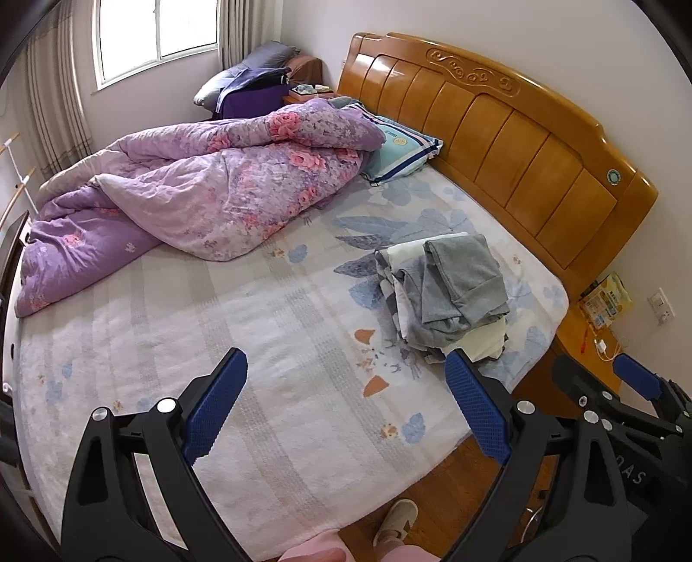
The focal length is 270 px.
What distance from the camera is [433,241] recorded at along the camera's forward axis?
0.541 meters

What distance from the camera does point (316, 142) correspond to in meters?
0.756

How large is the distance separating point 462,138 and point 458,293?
769 millimetres

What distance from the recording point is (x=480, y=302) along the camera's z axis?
1.762 ft

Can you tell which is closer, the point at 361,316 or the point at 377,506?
the point at 377,506

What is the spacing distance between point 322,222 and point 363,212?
14.6 cm

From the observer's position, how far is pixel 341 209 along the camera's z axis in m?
0.874

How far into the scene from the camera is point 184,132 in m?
0.695

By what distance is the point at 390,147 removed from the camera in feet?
3.170

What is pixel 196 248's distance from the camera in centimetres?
67.5

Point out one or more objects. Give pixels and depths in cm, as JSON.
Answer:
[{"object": "crumpled purple floral quilt", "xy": [186, 202], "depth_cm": 62.6}, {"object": "wooden headboard", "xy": [497, 129], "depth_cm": 77.5}, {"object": "blue pillow", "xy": [402, 151], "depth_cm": 95.8}, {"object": "bed", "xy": [268, 346], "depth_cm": 59.6}]

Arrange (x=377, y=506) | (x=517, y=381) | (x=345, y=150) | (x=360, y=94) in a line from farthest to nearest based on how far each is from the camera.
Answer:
(x=360, y=94)
(x=345, y=150)
(x=517, y=381)
(x=377, y=506)

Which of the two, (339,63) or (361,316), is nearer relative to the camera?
(361,316)

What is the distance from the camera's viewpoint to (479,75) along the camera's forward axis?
708 millimetres

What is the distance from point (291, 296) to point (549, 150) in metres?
0.977

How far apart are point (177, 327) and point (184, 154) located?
1.987 ft

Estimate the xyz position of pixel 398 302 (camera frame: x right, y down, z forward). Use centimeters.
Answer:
(11.8, 4.6, 60.0)

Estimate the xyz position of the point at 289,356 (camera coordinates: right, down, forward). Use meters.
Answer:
(-0.131, 0.170, 0.586)
